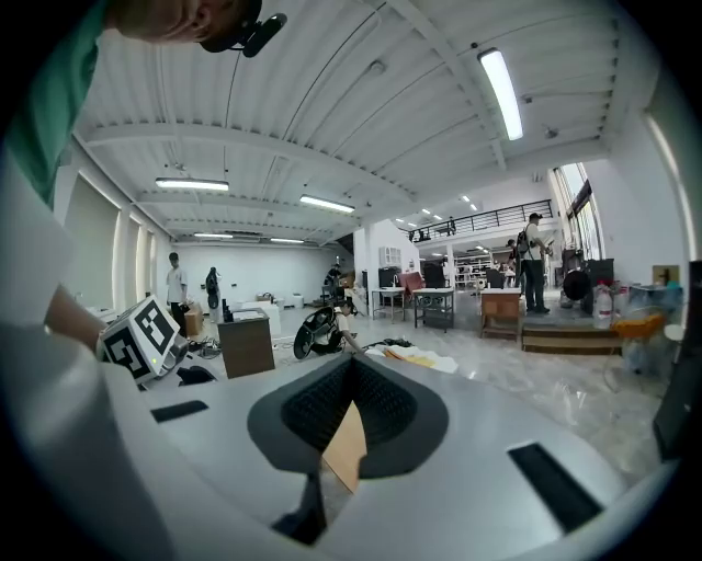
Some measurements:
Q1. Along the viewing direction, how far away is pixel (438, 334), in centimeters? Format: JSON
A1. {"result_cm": 281}

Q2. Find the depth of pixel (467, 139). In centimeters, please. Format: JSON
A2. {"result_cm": 170}

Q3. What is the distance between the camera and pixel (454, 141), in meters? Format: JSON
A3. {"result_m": 1.80}

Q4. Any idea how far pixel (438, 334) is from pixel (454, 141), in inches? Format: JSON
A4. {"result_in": 127}

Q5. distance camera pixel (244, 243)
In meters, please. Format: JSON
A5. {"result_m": 5.17}

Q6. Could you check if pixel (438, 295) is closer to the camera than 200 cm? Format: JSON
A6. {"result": false}

